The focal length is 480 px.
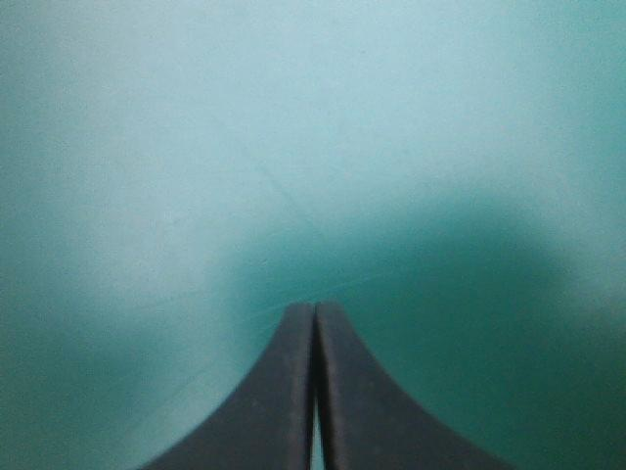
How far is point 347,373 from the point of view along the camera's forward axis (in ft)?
0.27

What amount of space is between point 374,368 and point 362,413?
0.01 m

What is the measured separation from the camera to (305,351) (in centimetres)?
9.3

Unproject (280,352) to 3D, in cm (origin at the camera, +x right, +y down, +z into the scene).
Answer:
(-0.5, 2.7, 9.2)

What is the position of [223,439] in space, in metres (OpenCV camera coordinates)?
(-0.012, 0.031, 0.066)

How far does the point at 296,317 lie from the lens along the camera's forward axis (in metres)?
0.11

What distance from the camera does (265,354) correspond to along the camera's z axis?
0.09 meters

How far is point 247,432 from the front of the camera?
67 millimetres

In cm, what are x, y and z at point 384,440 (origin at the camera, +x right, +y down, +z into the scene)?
(1.0, 3.0, 6.4)

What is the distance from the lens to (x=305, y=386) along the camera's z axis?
3.31 inches

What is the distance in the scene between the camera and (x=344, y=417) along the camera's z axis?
7.1cm

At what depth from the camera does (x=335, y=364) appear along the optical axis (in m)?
0.09

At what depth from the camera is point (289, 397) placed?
0.254 feet
